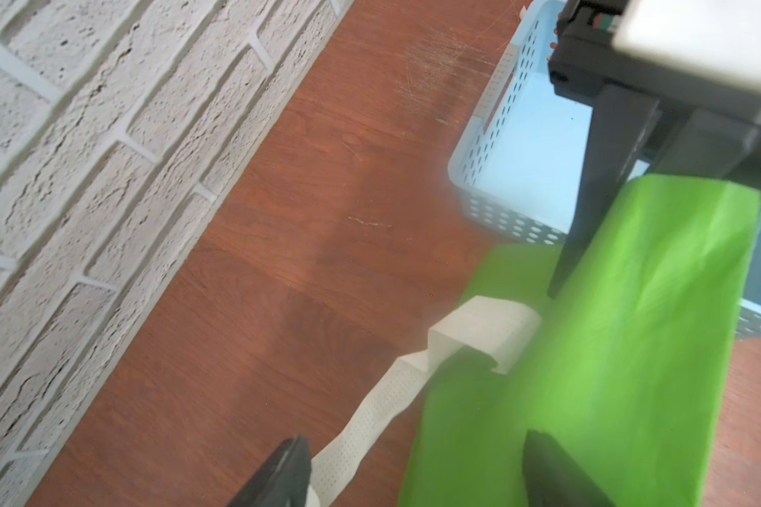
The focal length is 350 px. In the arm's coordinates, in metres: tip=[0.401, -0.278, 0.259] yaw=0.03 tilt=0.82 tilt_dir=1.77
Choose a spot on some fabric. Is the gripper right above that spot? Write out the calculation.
Fabric: pixel (660, 292)
Going straight down, the gripper lands at: (465, 400)
Gap right in the picture ≈ 0.069 m
Gap up in the picture ≈ 0.039 m
Picture right, in the arm's axes = (cos(yaw), sin(yaw)) = (cos(0.03), sin(0.03)) = (1.000, 0.030)
Picture up, in the arm's axes = (-sin(yaw), cos(yaw)) = (-0.030, 1.000)
Move = gap right · picture right + gap up · picture up = 0.069 · (1.000, 0.030) + 0.039 · (-0.030, 1.000) = (0.068, 0.041) m
Target = tip + move = (0.401, -0.278) + (0.068, 0.041) = (0.469, -0.237) m
Distance to move = √(0.068² + 0.041²) = 0.079 m
Lined up (within 0.02 m)? 0.079 ≥ 0.02, so no
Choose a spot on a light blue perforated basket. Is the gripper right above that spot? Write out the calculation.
Light blue perforated basket: pixel (517, 160)
Going straight down, the gripper lands at: (465, 400)
Gap right in the picture ≈ 0.068 m
Gap up in the picture ≈ 0.234 m
Picture right, in the arm's axes = (cos(yaw), sin(yaw)) = (cos(0.03), sin(0.03)) = (1.000, 0.030)
Picture up, in the arm's axes = (-sin(yaw), cos(yaw)) = (-0.030, 1.000)
Move = gap right · picture right + gap up · picture up = 0.068 · (1.000, 0.030) + 0.234 · (-0.030, 1.000) = (0.061, 0.236) m
Target = tip + move = (0.401, -0.278) + (0.061, 0.236) = (0.462, -0.042) m
Distance to move = √(0.061² + 0.236²) = 0.244 m
Lined up (within 0.02 m)? 0.244 ≥ 0.02, so no
